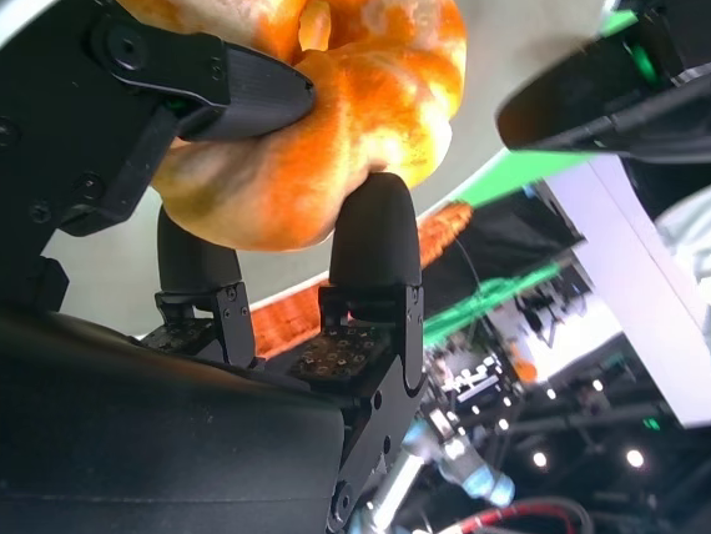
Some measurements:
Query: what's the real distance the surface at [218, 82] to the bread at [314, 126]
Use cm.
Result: 2.6 cm.
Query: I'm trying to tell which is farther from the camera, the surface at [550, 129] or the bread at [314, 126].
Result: The surface at [550, 129].
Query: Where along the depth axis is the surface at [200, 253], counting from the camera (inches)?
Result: 5.1 in.
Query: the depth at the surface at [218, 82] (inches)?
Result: 3.1 in.
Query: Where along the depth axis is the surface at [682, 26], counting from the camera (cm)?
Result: 13.3 cm.
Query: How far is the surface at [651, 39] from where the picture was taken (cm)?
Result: 13.8 cm.
